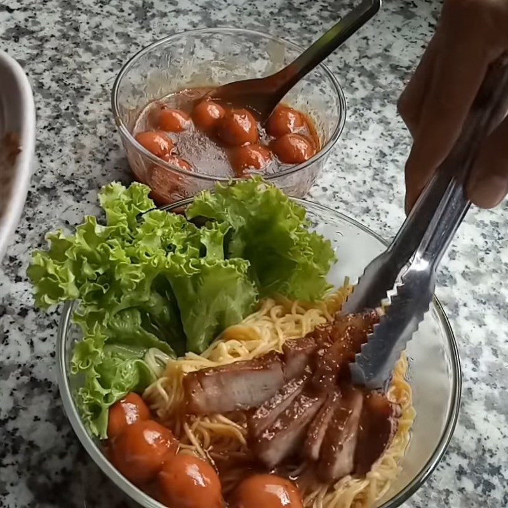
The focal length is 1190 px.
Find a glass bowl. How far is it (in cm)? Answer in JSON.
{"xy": [214, 72], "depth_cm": 80.8}
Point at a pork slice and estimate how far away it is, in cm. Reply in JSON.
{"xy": [233, 385], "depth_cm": 59.6}
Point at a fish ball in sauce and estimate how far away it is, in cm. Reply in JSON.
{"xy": [142, 450], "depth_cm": 56.0}
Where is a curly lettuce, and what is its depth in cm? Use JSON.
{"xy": [172, 278], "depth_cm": 60.9}
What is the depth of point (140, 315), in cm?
61.7
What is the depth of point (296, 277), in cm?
64.7
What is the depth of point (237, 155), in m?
0.732
